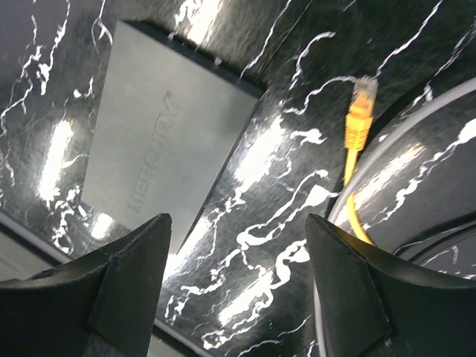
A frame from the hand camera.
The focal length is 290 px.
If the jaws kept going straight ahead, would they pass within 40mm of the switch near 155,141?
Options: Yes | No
No
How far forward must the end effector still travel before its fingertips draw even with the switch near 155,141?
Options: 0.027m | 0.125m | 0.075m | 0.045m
0.075m
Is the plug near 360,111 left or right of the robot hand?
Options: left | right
right
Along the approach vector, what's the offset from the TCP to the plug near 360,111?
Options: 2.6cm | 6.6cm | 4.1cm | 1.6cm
6.6cm
